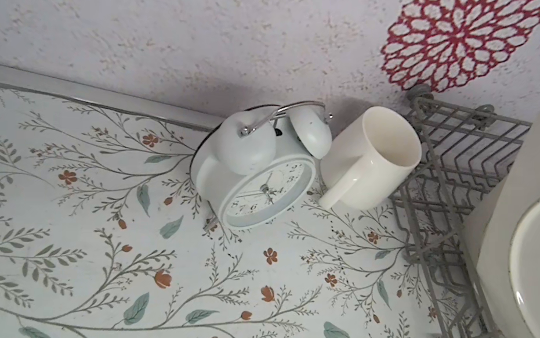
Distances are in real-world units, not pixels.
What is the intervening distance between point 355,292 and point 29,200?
12.88 inches

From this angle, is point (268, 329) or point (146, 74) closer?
point (268, 329)

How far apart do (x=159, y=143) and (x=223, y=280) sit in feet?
0.503

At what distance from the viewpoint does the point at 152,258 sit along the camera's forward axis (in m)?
0.345

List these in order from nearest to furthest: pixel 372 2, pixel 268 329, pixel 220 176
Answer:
1. pixel 220 176
2. pixel 268 329
3. pixel 372 2

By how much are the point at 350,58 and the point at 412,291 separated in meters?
0.258

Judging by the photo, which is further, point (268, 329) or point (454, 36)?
point (454, 36)

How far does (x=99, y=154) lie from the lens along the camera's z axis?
1.249 feet

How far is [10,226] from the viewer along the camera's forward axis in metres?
0.313

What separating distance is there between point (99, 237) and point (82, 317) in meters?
0.067

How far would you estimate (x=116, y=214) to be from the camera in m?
0.354

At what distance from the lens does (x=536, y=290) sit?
31.7 centimetres

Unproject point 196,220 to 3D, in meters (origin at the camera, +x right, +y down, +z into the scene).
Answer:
(-0.075, 0.050, 0.384)

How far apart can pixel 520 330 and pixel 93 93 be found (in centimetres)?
47.1

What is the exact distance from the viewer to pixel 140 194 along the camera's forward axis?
375 millimetres

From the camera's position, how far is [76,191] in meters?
0.351

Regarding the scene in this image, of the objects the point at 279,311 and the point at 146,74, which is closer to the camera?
the point at 279,311

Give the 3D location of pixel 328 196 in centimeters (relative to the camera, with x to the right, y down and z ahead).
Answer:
(6.3, 3.0, 43.5)

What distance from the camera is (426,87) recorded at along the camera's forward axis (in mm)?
497

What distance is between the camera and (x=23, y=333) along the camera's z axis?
0.277m

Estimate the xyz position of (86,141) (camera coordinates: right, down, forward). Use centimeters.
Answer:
(-18.1, -2.4, 38.2)

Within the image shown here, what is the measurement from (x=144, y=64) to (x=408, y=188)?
1.152 ft

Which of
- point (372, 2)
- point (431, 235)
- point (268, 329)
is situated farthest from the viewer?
point (431, 235)
